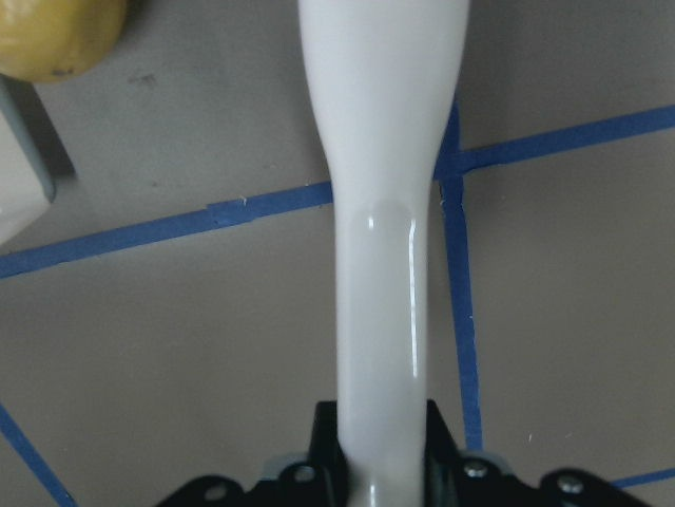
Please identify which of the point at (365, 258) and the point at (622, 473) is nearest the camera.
point at (365, 258)
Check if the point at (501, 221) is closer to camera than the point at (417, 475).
nope
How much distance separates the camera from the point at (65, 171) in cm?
19
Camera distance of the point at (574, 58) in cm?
19
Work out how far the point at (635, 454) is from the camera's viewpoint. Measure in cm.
31
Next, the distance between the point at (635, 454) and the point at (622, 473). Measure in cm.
2
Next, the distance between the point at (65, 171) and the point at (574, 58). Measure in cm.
21
